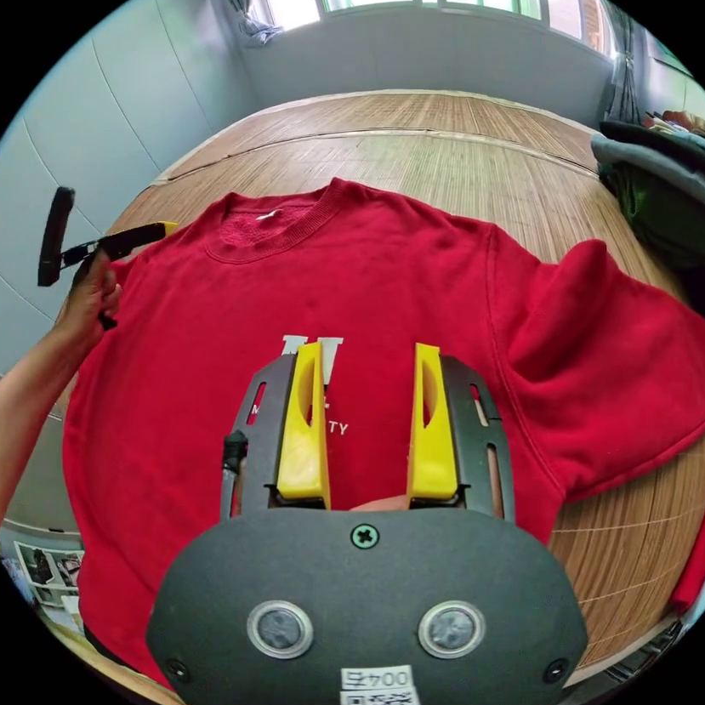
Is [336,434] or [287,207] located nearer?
[336,434]

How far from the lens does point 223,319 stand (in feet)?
0.664

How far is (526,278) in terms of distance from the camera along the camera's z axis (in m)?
0.158

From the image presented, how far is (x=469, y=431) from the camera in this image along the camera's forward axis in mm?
70

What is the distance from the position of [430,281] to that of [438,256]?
0.030 m

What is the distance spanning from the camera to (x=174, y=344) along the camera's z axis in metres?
0.203

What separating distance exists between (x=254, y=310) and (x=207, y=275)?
0.098 metres

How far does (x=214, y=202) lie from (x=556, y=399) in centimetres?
43.5

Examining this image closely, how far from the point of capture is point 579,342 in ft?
0.371

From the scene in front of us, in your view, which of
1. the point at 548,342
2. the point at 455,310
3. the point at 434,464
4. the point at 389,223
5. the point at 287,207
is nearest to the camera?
the point at 434,464

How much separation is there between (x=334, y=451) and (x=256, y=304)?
14.2 centimetres

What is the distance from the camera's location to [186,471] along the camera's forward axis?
0.147 m

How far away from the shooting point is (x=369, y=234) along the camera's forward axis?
211 millimetres

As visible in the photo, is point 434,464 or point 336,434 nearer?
point 434,464

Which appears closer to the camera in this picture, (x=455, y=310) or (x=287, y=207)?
(x=455, y=310)

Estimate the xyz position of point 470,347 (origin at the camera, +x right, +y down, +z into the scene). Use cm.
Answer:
(7.9, -0.4, 14.7)

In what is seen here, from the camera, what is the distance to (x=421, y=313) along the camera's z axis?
0.166 m

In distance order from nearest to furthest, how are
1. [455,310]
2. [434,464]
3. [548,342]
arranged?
[434,464] → [548,342] → [455,310]

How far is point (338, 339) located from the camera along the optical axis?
0.557 feet

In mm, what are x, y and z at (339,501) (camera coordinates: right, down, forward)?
(-9, 87, 124)

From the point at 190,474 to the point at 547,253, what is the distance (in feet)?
1.229

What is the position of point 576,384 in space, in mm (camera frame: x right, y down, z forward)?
(140, 20, 108)

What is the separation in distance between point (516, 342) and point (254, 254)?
25.3 centimetres
